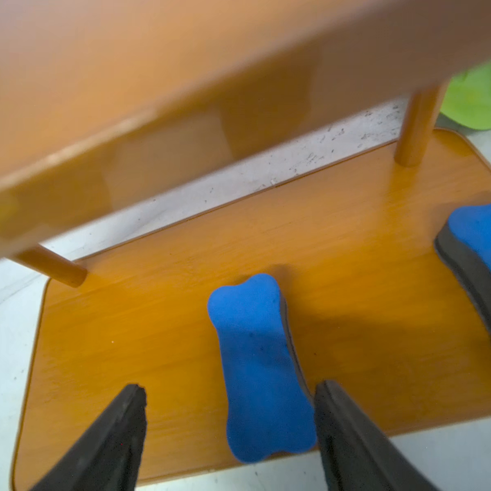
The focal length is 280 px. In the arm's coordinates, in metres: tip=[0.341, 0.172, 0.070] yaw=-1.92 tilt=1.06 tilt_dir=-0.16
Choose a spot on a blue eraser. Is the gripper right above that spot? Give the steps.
Blue eraser: at (257, 360)
Spot straight below the gripper: (247, 402)
Gap right in the image ≈ 0.005 m
Gap up in the image ≈ 0.015 m
Image right, in the arm's axes = (cos(yaw), sin(yaw)) = (cos(-1.92), sin(-1.92)) = (-0.342, -0.940)
Image up, in the arm's axes = (-sin(yaw), cos(yaw)) = (0.940, -0.342)
Move = gap right × image right + gap up × image up = 0.005 × (-0.342, -0.940) + 0.015 × (0.940, -0.342) = (0.012, -0.010) m
New position = tip + move = (0.341, 0.172) + (0.012, -0.010) = (0.353, 0.162) m
Distance to move = √(0.012² + (-0.010)²) = 0.016 m
Lined up (within 0.02 m)? 0.016 < 0.02, so yes
